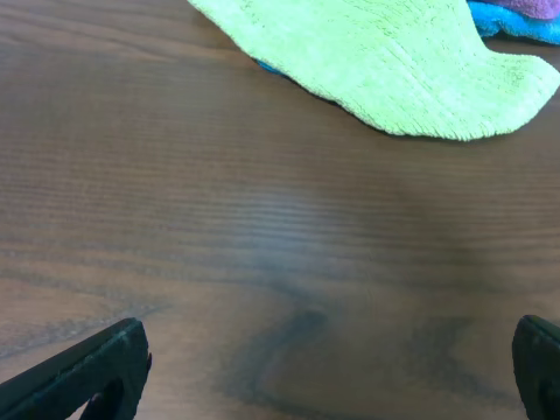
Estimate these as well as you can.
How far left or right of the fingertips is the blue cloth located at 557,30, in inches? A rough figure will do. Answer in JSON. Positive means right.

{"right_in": 8}

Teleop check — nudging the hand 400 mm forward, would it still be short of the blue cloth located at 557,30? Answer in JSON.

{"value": false}

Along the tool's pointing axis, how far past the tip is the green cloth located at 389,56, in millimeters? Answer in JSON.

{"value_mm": 206}

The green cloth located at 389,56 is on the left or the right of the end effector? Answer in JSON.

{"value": "right"}

